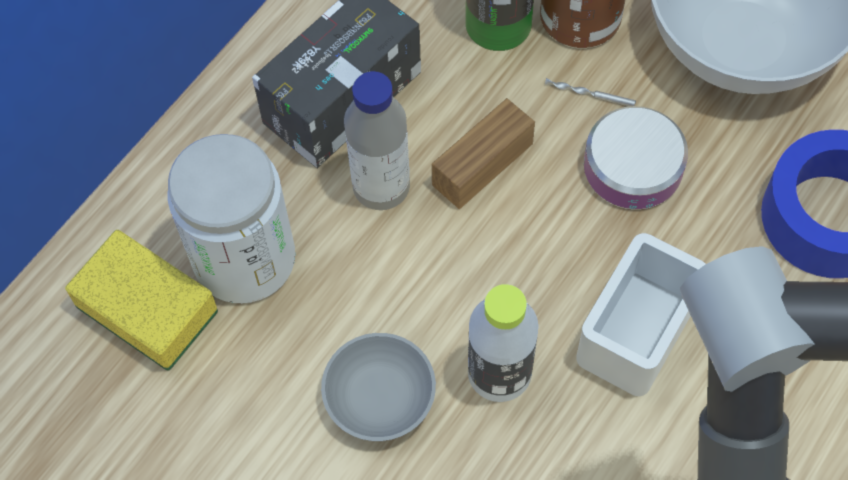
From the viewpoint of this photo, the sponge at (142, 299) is 1152 mm away.
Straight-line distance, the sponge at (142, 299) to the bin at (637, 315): 399 mm.
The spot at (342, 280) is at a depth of 1200 mm.
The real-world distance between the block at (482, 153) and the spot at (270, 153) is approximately 188 mm.
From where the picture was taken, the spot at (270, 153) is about 1253 mm away.
